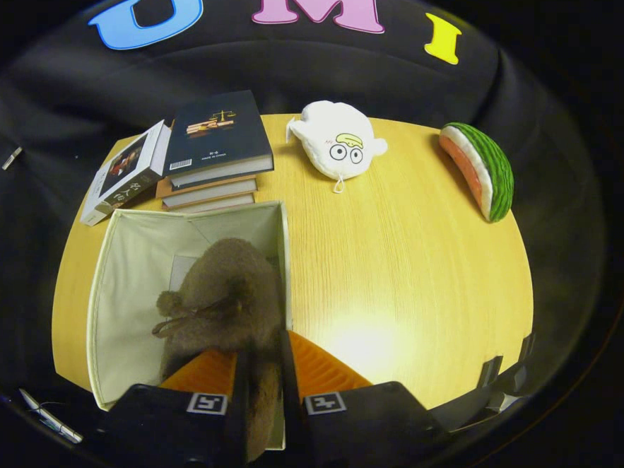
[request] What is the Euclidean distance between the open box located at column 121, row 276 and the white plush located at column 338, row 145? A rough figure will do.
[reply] 40 cm
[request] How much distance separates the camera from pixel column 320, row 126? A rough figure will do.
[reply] 38 cm
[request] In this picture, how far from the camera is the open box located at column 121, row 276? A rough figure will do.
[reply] 20 cm
